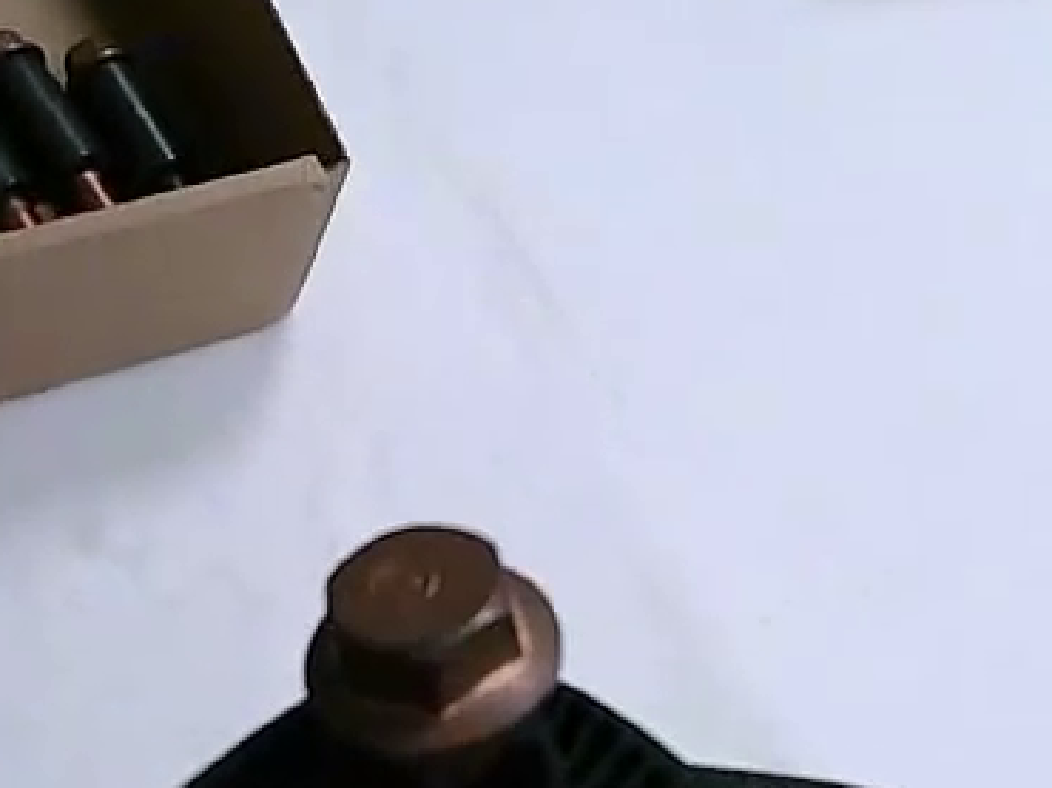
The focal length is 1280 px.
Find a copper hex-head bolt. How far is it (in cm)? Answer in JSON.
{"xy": [436, 641], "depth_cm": 11.1}
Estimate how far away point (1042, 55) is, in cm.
48.6
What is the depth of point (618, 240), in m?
0.393
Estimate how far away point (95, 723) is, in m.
0.293
